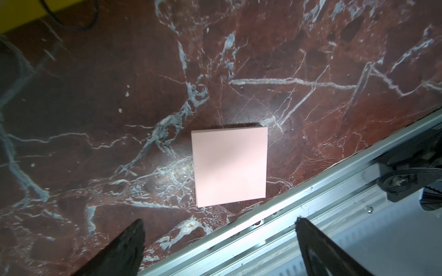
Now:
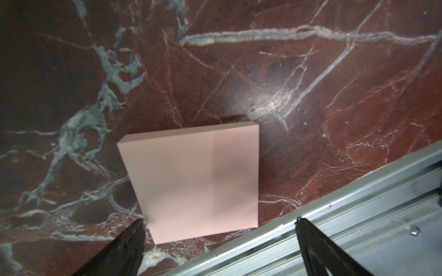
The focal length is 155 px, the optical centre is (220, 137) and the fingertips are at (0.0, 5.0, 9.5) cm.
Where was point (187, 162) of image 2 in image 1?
[226, 148]
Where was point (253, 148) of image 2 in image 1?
[264, 141]
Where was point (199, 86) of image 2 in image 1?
[235, 105]
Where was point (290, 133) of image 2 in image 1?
[284, 134]
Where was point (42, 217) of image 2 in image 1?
[124, 186]
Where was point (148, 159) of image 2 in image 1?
[206, 144]
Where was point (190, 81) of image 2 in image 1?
[231, 102]
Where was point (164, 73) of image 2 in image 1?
[218, 97]
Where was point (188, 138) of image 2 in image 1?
[229, 133]
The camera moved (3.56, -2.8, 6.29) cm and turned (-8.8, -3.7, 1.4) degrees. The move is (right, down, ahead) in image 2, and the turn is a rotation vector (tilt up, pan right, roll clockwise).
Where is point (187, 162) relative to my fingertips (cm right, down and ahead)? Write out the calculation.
In image 1: (226, 148)
Lens distortion: small
Corrected for the turn = (226, 148) rotated by (8.8, 3.7, -1.4) degrees = (236, 124)
Parallax in x = 236 - 187 = 49 px
Pixels from centre = 236 - 220 = 16 px
Depth = (focal length · move right - pixels from centre · move ahead) / parallax = (155 · 3.56 - 16 · 6.29) / 49 = (551.8 - 100.64) / 49 = 451.16 / 49 = 9.2 cm
Right of the camera = (x - centre x) · depth / focal length = (187 - 220) · 9.2 / 155 = -2.0 cm
Down from the camera = (y - centre y) · depth / focal length = (162 - 137) · 9.2 / 155 = 1.5 cm
From the fingertips = (right, down, depth) - fingertips = (-2.0, 1.5, 9.2) - (0.0, 5.0, 9.5) = (-2.0, -3.5, -0.3) cm
Would the fingertips close on that exact spot? no
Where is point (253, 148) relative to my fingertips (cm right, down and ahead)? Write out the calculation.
In image 1: (264, 141)
Lens distortion: small
Corrected for the turn = (264, 141) rotated by (8.8, 3.7, -1.4) degrees = (275, 116)
Parallax in y = 116 - 148 = -32 px
Pixels from centre = 116 - 137 = -21 px
Depth = (focal length · move down - pixels from centre · move ahead) / parallax = (155 · (-2.8) - (-21) · 6.29) / (-32) = (-434 - (-132.09)) / (-32) = -301.91 / (-32) = 9.4 cm
Right of the camera = (x - centre x) · depth / focal length = (253 - 220) · 9.4 / 155 = 2.0 cm
Down from the camera = (y - centre y) · depth / focal length = (148 - 137) · 9.4 / 155 = 0.7 cm
From the fingertips = (right, down, depth) - fingertips = (2.0, 0.7, 9.4) - (0.0, 5.0, 9.5) = (2.0, -4.3, -0.1) cm
Would the fingertips close on that exact spot? no
